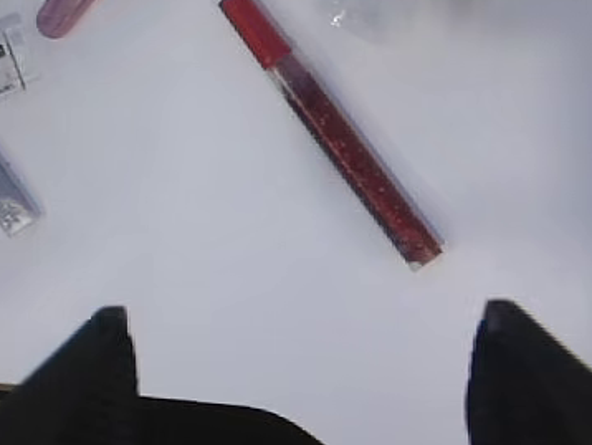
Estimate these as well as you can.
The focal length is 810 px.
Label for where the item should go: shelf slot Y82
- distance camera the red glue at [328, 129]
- 31.4 centimetres.
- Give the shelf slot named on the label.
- Y82
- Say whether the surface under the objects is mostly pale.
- Yes, it is.
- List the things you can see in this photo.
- A clear tube with dark red contents and a red cap, a pink rounded object, some clear or silvery items at the edges, and dark gripper fingers.
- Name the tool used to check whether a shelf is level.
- A spirit level
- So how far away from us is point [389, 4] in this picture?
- 30.8 centimetres.
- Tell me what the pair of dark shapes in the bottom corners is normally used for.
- Gripping and holding objects
